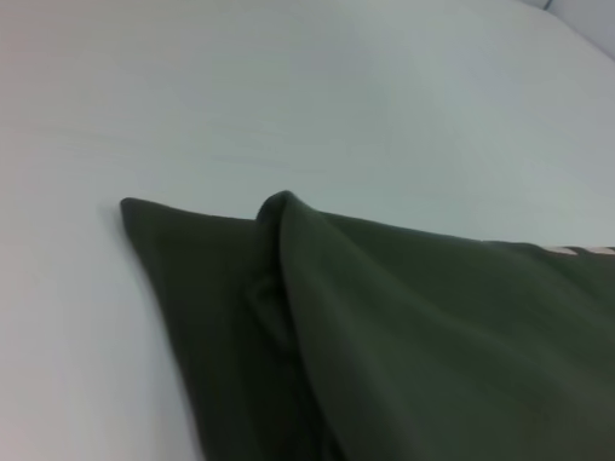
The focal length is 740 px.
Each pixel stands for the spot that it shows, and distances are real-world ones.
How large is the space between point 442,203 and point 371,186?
0.174ft

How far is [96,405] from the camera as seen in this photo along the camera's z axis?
244 millimetres

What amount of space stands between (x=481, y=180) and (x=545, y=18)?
2.289ft

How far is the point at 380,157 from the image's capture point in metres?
0.500

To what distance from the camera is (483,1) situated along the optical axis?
3.424 feet

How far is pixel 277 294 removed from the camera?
12.35 inches

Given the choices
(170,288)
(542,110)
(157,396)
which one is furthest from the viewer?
(542,110)

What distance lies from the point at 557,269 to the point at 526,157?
185 mm

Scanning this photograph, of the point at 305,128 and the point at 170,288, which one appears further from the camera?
the point at 305,128

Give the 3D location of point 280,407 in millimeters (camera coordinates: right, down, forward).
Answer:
(-10, 65, 271)

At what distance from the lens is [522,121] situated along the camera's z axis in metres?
0.689

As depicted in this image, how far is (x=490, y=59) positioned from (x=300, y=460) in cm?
65.4

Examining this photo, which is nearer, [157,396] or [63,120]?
[157,396]

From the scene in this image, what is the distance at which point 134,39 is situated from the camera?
48.8cm

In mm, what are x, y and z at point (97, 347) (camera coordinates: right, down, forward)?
(-76, 43, 264)

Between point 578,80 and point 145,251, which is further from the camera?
point 578,80

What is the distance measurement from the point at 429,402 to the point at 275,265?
0.289 feet

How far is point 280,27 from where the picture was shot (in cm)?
62.6

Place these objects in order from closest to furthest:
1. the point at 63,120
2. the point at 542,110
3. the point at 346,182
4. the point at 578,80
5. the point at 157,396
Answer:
the point at 157,396 → the point at 63,120 → the point at 346,182 → the point at 542,110 → the point at 578,80

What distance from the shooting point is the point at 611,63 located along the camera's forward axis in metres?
1.074

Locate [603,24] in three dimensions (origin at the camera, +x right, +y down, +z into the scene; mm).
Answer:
(435, -303, 1120)

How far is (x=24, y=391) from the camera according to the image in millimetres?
237

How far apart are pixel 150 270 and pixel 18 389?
0.084m
